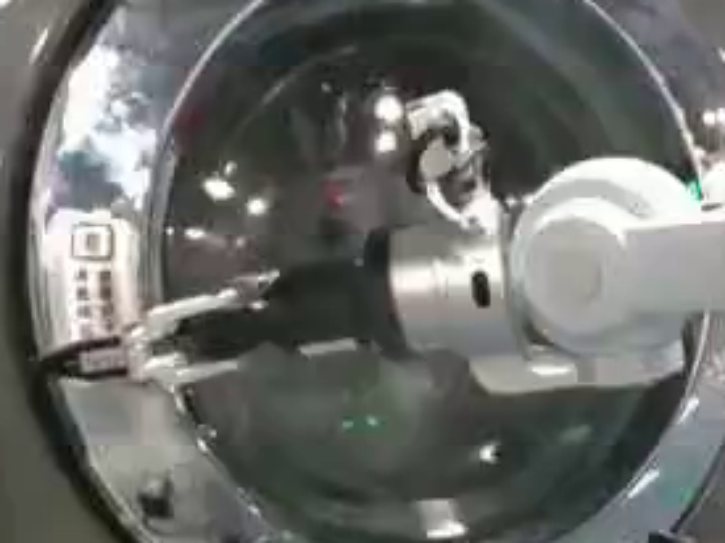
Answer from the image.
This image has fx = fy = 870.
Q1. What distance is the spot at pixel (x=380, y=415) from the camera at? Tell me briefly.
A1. Somewhere near 62.5 centimetres.

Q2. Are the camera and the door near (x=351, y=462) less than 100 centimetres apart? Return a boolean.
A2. True

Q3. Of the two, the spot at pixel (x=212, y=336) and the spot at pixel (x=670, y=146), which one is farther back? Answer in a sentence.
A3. It would be the spot at pixel (x=670, y=146).

